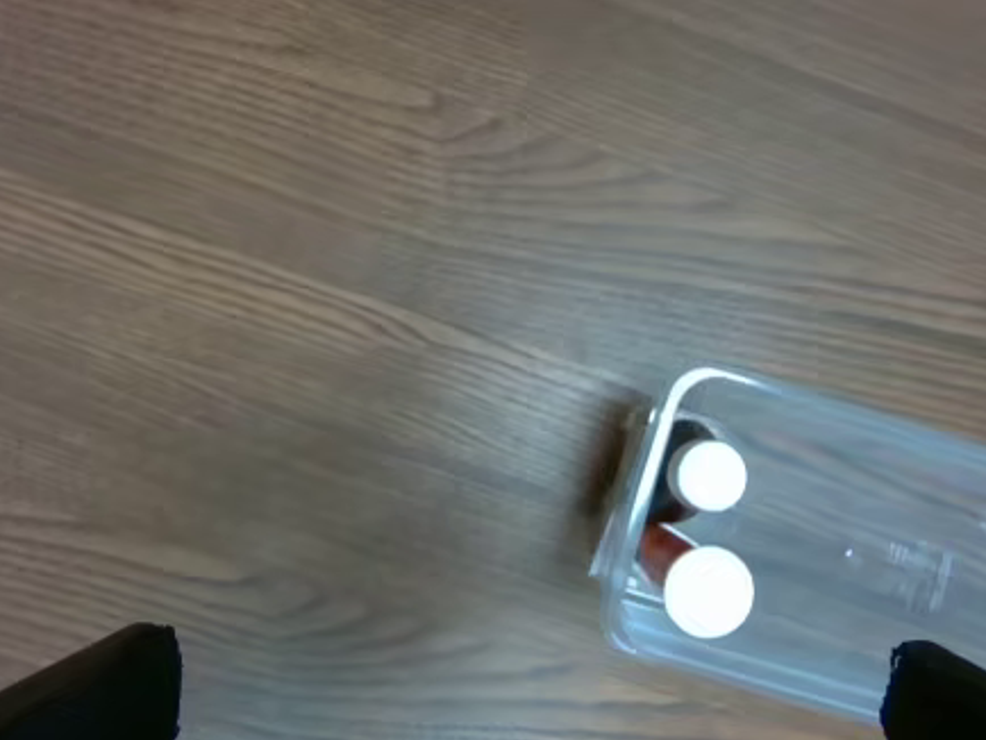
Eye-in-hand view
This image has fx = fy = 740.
Say how far the tool tip is from the container @ <907, 536>. (Unit: mm)
=> 411
